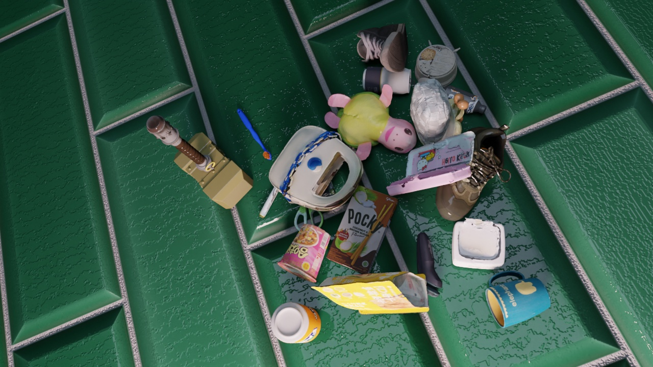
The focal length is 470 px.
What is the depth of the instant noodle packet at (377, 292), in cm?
92.8
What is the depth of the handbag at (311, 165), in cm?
109.1
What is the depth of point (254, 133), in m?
1.221
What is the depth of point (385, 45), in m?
1.092
